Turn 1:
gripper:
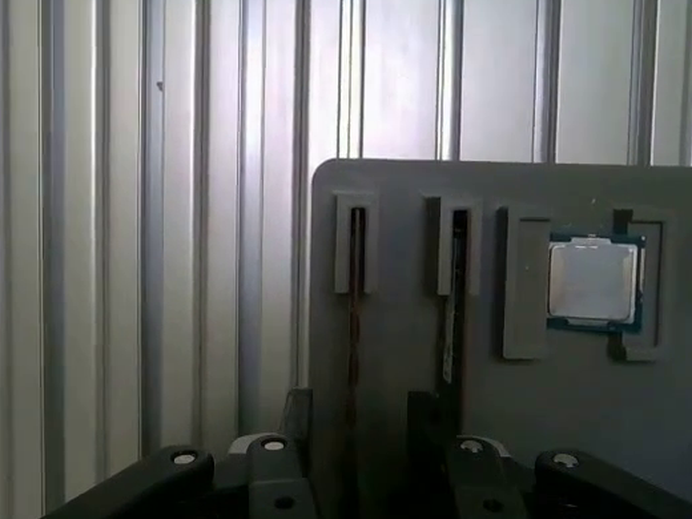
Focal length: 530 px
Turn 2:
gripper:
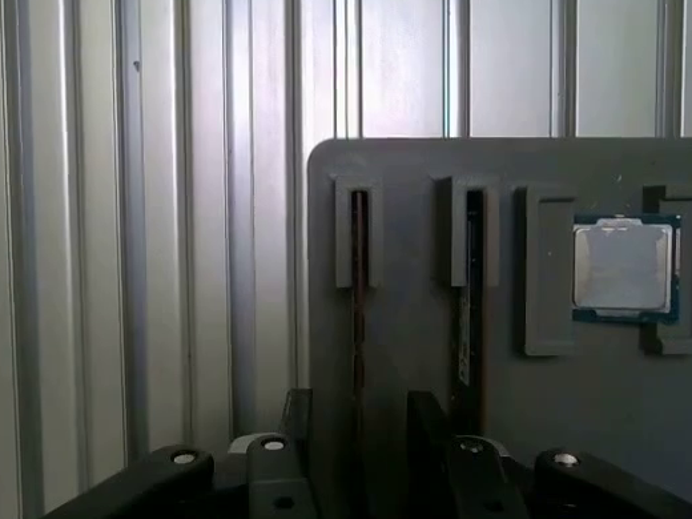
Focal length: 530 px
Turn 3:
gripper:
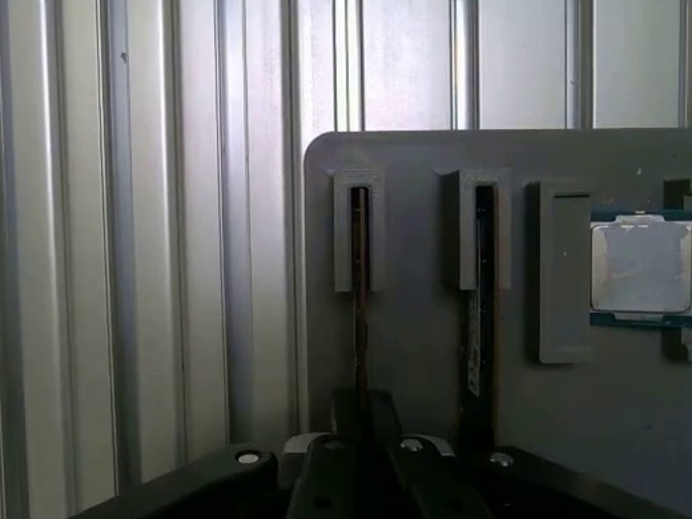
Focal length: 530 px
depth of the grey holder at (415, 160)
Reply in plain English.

Seen from the camera, the grey holder at (415, 160) lies at a depth of 16.9 cm.

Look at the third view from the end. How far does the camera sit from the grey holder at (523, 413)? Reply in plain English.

From the lens, the grey holder at (523, 413) is about 21.2 cm away.

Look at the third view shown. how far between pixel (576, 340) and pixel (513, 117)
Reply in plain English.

A straight line from pixel (576, 340) to pixel (513, 117) would be 7.5 cm long.

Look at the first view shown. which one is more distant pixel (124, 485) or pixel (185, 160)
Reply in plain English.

Depth comparison of pixel (124, 485) and pixel (185, 160): the farther is pixel (185, 160).

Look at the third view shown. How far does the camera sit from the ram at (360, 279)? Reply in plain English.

Along the camera's viewing axis, the ram at (360, 279) is 16.3 cm out.

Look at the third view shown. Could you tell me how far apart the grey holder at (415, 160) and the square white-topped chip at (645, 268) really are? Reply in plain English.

distance from the grey holder at (415, 160) to the square white-topped chip at (645, 268) is roughly 8.0 cm

